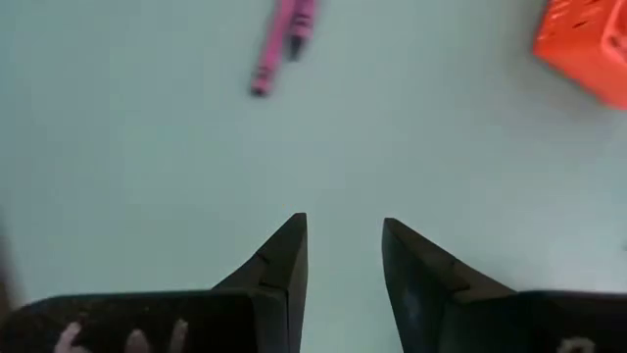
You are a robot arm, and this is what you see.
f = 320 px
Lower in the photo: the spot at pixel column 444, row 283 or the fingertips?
the spot at pixel column 444, row 283
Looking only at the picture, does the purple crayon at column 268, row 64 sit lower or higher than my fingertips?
higher
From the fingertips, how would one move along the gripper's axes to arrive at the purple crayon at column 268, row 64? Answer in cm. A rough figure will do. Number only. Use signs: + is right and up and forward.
[-4, 5, 9]
